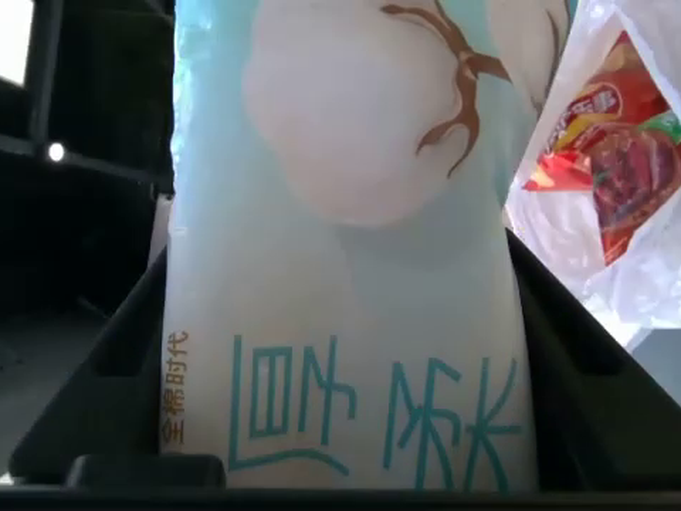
Estimate the camera's range to pixel (619, 182). Round it.
=> Approximately 34 cm.
Of the two, pixel (569, 240) and pixel (353, 263), which one is farther back?
=> Farther: pixel (569, 240)
From where this photo was taken, how far away is pixel (636, 212)? Round it.
=> It's roughly 34 cm from the lens.
What's the camera depth reading for pixel (677, 175)? Round it.
=> Depth: 32 cm.
what depth is pixel (588, 30) at
Round it.
=> 44 cm, roughly.
Guess how far pixel (555, 249) is from the lens. Round it.
=> That's 50 cm.
how far away is pixel (353, 263) from pixel (588, 30)
Round it.
=> Close to 47 cm.
